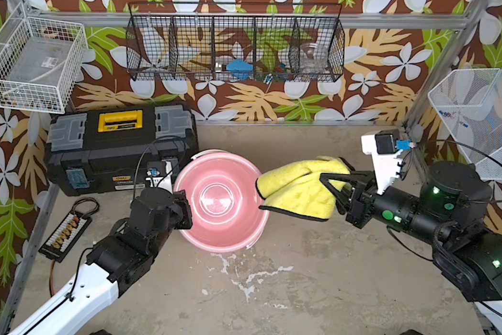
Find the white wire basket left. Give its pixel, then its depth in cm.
(34, 63), 87.0 cm
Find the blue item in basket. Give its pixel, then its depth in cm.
(239, 68), 96.2 cm
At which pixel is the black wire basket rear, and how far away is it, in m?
(214, 40), 0.987 m
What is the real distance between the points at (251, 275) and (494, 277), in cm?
56.5
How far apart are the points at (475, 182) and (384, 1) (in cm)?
67.8
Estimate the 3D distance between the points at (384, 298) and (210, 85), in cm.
78.5
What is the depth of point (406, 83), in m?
1.146
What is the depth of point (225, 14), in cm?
94.2
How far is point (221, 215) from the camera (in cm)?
93.4
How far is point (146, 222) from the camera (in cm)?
55.9
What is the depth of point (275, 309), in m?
0.845
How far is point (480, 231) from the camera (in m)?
0.470
